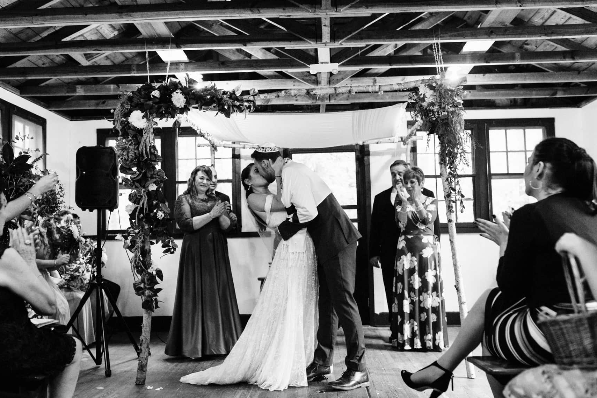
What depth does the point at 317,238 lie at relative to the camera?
3.76 metres

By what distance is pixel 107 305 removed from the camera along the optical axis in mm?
6012

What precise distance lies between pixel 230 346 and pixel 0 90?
3736 millimetres

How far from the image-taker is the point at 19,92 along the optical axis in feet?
19.1

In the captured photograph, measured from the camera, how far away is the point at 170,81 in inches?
153

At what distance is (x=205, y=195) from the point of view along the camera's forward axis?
202 inches

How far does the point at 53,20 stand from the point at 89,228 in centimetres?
334

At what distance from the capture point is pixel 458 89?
4040mm

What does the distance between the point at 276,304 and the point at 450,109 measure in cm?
202

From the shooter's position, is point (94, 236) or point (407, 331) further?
point (94, 236)

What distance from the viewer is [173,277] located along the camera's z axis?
6584mm

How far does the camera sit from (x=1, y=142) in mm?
5187

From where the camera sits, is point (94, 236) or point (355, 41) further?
point (94, 236)

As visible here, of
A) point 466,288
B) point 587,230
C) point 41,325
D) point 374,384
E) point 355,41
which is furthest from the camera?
point 466,288

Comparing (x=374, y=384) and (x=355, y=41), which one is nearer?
(x=374, y=384)

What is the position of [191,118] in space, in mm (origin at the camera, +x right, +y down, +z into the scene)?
(-1084, -818, 5139)

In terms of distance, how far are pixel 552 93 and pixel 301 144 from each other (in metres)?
3.26

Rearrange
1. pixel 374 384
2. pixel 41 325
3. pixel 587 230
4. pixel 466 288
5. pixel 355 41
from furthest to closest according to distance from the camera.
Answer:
1. pixel 466 288
2. pixel 355 41
3. pixel 374 384
4. pixel 41 325
5. pixel 587 230

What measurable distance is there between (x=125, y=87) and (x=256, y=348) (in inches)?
146

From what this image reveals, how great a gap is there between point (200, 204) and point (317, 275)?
1.69m

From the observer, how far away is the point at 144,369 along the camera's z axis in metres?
3.83

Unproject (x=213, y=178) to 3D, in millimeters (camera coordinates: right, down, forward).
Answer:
(-864, -211, 5152)

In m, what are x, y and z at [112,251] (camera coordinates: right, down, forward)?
(-2.45, 0.69, 6.67)
